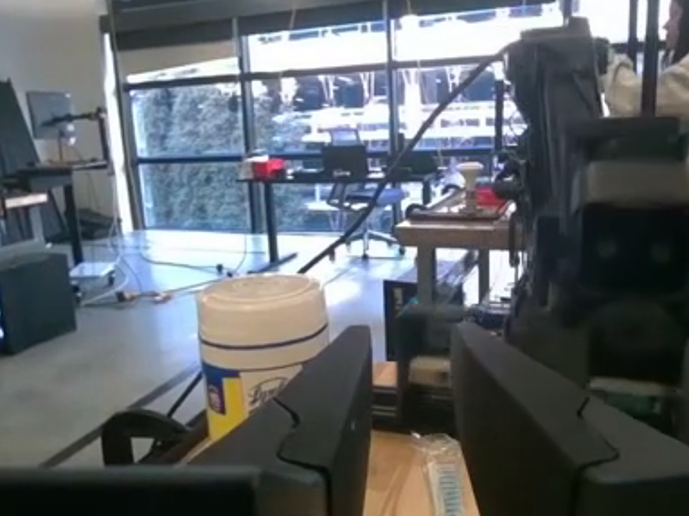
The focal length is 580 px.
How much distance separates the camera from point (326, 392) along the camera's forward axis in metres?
0.076

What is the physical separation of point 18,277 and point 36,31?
2.820 metres

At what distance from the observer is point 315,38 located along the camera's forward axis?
4938 mm

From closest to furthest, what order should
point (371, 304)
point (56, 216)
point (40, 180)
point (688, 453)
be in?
point (688, 453), point (371, 304), point (40, 180), point (56, 216)

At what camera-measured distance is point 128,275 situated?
4.696 m

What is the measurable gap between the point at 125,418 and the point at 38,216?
11.480 ft

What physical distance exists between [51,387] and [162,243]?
8.772ft

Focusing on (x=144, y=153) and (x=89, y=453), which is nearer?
(x=89, y=453)

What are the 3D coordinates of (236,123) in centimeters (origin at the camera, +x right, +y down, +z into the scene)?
(-97.3, -122.3, 528.1)

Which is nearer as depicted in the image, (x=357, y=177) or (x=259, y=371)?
(x=259, y=371)

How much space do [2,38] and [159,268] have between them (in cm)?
227.6

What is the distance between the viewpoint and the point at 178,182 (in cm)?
557.6

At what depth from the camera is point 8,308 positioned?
3.261m

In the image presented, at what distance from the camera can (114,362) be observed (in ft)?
10.316

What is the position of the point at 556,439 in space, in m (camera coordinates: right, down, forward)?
(0.023, 0.020, 0.063)

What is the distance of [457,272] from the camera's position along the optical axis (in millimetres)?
2799

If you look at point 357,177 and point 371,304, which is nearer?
point 371,304

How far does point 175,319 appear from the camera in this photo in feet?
12.461

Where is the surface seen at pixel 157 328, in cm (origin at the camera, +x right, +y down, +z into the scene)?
(-115.8, 43.3, 366.1)

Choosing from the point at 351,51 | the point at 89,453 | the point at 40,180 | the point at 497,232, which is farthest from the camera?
the point at 351,51

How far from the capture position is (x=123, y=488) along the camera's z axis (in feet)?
0.117

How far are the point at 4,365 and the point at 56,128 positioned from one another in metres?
1.880

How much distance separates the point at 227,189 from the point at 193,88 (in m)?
0.972
